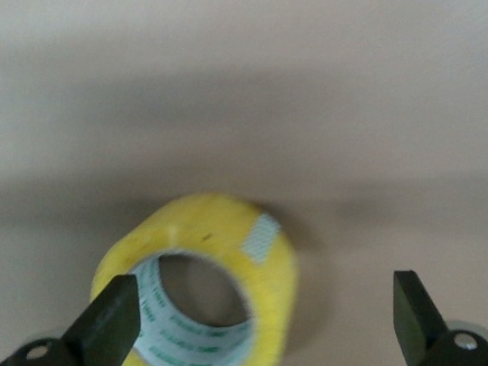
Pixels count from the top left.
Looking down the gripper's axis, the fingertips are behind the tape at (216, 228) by 5.3 cm.
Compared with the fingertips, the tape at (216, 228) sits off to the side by 2.9 cm to the left.
